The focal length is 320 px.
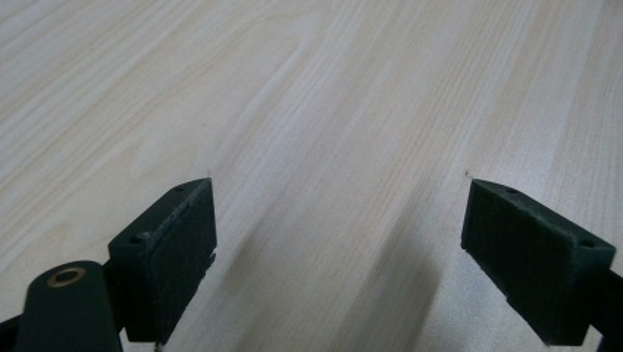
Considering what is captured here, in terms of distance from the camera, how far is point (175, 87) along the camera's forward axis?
0.146 meters

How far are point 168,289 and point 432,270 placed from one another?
0.088 metres

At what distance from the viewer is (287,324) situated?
0.351 feet

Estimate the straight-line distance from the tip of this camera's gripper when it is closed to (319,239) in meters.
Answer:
0.018

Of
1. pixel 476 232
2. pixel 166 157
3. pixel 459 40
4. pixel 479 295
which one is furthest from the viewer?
pixel 459 40

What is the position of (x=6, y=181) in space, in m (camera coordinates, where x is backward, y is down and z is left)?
(-0.127, 0.002, 0.123)

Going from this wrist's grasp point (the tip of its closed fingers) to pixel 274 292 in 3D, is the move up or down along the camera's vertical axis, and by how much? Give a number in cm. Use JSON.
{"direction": "down", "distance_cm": 3.3}

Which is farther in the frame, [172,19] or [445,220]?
[172,19]

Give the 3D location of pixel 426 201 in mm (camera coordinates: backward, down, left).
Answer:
(-124, 10, -45)

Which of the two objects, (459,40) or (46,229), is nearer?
(46,229)

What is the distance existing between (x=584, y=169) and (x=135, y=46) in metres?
0.209

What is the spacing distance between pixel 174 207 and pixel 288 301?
5.5cm

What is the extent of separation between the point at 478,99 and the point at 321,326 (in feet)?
0.386

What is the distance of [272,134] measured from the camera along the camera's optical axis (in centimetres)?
13.6

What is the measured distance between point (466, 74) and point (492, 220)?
94mm

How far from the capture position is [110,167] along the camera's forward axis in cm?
13.0

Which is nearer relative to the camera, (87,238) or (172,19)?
(87,238)

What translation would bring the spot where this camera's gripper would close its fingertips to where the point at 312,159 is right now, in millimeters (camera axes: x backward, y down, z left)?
(-18, -15, 9)

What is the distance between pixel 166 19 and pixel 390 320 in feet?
0.572

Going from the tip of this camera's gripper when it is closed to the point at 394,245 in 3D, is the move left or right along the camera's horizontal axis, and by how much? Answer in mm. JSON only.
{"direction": "right", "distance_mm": 21}

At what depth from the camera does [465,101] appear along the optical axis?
0.143 m

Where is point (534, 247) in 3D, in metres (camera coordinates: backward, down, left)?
(-0.070, 0.016, -0.049)

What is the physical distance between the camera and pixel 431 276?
113 millimetres

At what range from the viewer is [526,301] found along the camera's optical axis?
73 millimetres

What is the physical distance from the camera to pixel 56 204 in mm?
124

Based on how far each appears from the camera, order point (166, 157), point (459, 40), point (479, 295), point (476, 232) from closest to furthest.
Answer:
point (476, 232) → point (479, 295) → point (166, 157) → point (459, 40)

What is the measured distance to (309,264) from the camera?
0.376 ft
